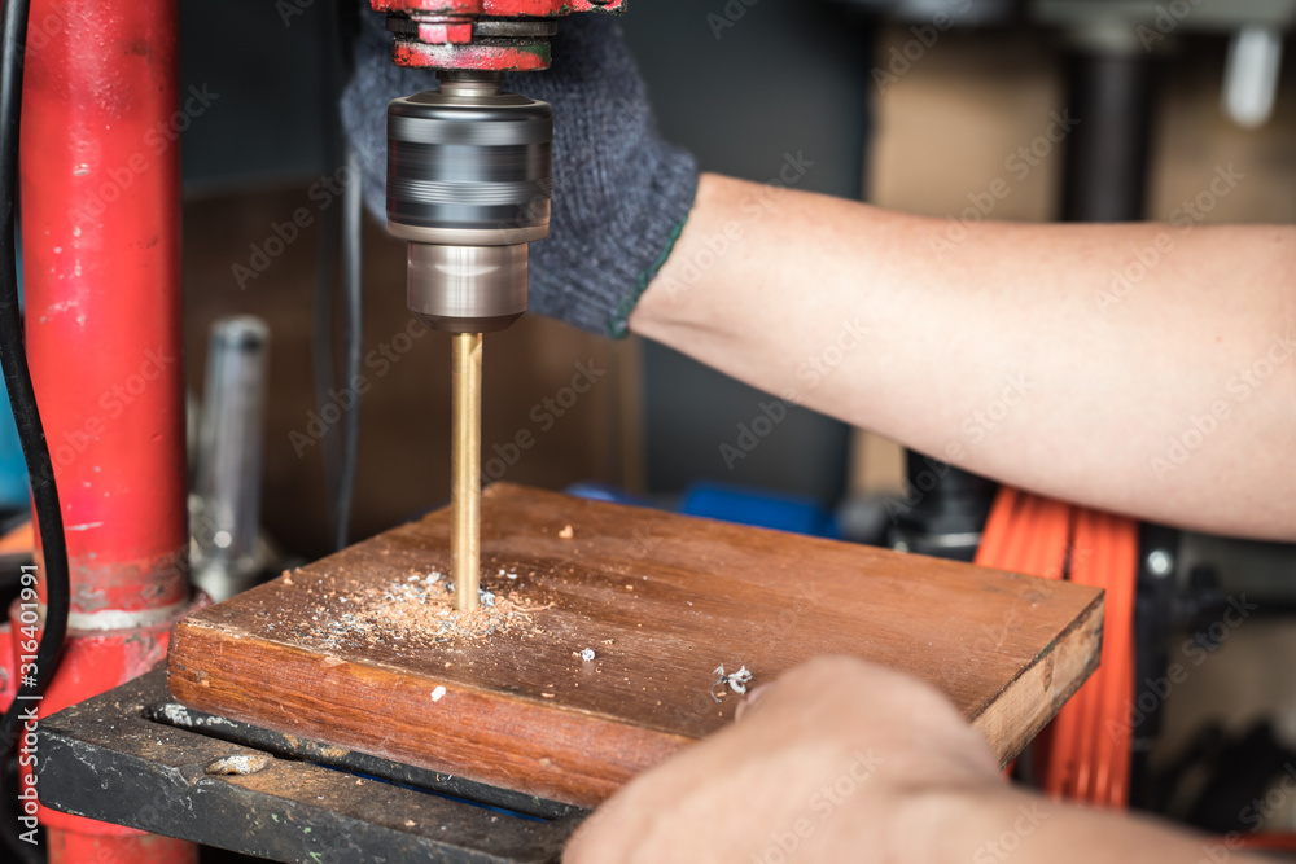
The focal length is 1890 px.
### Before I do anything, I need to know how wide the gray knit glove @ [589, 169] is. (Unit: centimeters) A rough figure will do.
Somewhere near 10 cm.

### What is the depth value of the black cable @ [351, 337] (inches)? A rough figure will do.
30 in, roughly.

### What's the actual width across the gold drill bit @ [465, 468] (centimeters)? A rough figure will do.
Somewhere near 1 cm.

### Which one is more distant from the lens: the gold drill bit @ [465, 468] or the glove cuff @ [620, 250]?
The more distant is the glove cuff.

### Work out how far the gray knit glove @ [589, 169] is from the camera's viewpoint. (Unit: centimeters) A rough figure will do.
The depth is 70 cm.

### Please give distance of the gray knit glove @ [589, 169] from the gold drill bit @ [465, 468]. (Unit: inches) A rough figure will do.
Around 6 in.

